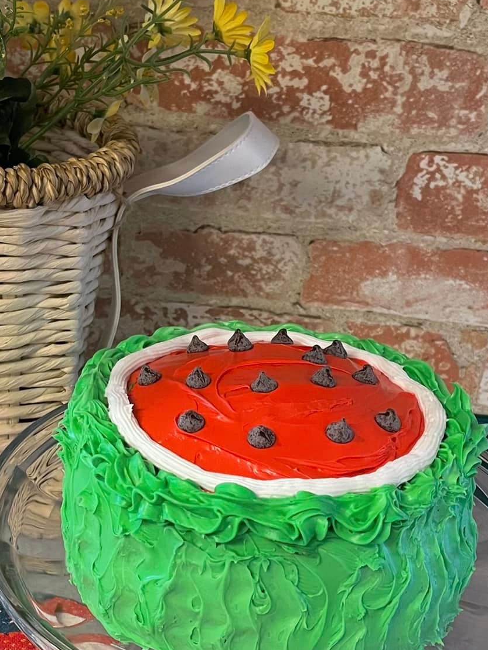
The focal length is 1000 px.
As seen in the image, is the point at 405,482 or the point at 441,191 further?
the point at 441,191

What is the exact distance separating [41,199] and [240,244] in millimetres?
374

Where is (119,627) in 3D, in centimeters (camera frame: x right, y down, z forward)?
(-9, 22, 71)

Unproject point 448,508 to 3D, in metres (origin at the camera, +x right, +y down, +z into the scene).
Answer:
(0.14, 0.13, 0.70)

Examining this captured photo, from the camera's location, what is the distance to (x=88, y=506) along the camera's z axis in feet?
2.33

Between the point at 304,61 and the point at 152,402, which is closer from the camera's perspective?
the point at 152,402

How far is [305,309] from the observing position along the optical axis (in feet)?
3.90

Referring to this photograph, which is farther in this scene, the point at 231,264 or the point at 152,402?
the point at 231,264

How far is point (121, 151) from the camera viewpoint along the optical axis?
35.9 inches

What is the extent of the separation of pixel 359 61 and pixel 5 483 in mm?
572

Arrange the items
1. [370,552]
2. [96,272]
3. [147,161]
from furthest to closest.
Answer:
[147,161] → [96,272] → [370,552]

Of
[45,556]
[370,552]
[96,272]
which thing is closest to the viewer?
[370,552]

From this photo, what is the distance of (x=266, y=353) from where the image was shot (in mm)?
798

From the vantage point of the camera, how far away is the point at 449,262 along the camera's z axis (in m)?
1.15

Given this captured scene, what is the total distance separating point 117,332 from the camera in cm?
123

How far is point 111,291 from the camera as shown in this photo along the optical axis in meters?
1.20

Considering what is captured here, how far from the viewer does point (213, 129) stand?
111 centimetres

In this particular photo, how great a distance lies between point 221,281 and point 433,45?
35cm

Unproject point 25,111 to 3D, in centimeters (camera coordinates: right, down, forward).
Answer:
(-19, -19, 88)

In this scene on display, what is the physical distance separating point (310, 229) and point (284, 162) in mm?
84

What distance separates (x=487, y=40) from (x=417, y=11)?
8 centimetres

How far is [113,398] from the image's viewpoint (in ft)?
2.44

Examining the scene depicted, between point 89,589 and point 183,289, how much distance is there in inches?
20.6
